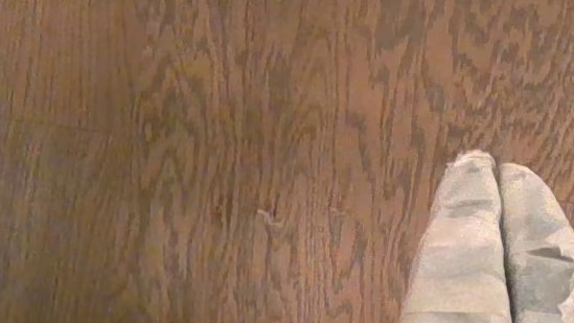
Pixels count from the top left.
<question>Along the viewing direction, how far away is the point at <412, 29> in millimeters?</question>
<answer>593 millimeters</answer>
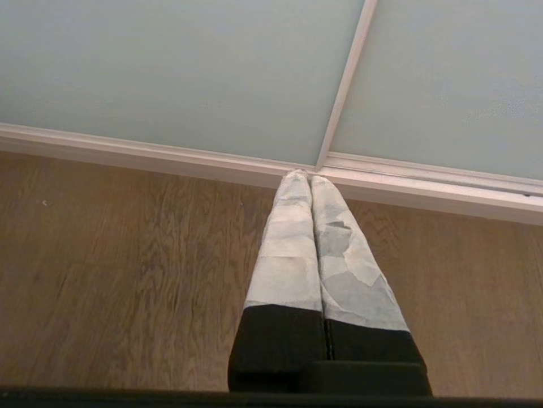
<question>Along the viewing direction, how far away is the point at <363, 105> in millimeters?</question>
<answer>578 millimeters</answer>
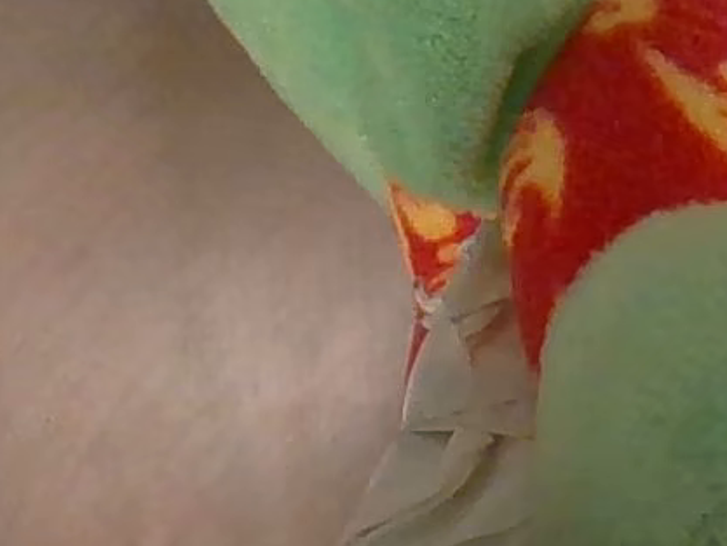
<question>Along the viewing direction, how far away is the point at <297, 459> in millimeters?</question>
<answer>595 millimeters</answer>
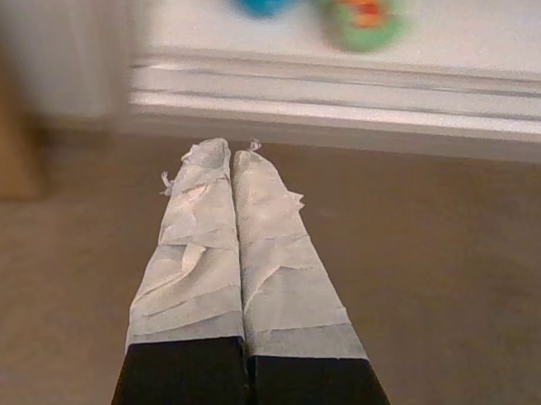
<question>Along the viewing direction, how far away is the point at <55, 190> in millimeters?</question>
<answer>770 millimeters</answer>
